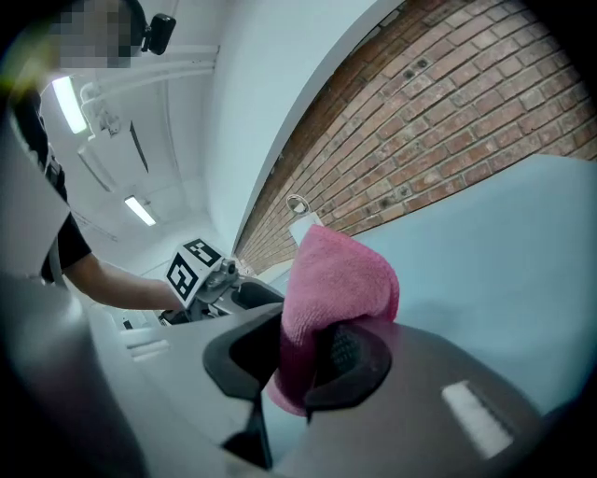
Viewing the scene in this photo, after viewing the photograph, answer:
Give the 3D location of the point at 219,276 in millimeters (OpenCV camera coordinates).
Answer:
(-124, 63, 197)

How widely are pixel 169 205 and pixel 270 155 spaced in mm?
3556

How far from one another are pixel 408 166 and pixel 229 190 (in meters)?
1.64

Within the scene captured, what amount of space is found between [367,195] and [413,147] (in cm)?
27.1

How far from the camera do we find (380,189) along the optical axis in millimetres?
531

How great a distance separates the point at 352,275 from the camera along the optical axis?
0.09 meters

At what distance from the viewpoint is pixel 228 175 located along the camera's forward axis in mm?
1370

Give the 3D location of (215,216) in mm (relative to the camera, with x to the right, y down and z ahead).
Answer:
(-1838, -442, 2817)

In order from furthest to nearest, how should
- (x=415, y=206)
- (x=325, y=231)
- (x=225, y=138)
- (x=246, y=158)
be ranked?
(x=225, y=138)
(x=246, y=158)
(x=415, y=206)
(x=325, y=231)

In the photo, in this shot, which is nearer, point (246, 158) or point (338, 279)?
point (338, 279)

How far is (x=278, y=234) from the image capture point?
53.16 inches

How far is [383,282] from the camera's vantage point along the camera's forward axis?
0.08m

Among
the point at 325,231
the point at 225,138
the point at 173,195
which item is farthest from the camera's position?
the point at 173,195

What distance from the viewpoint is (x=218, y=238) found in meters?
3.66

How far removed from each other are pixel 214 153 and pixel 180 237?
9.979 ft

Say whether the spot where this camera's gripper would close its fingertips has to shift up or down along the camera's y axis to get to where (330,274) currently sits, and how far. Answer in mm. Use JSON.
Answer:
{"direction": "up", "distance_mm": 28}

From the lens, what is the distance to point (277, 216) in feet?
4.01

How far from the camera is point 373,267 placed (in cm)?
8.8

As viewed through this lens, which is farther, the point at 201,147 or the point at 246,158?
the point at 201,147

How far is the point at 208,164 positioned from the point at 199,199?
1911 millimetres

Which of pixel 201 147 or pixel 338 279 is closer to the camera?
pixel 338 279

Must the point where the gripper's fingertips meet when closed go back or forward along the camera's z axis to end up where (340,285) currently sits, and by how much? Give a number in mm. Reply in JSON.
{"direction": "back", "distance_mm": 21}

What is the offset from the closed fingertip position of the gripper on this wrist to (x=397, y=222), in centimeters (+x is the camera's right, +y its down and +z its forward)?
(38.2, -10.5, 36.8)

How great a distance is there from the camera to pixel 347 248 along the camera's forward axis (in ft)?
0.32

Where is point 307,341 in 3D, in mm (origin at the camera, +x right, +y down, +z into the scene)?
(5, 66, 76)

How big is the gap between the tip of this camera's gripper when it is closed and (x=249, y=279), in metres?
0.17

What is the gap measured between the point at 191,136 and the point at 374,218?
2.73 metres
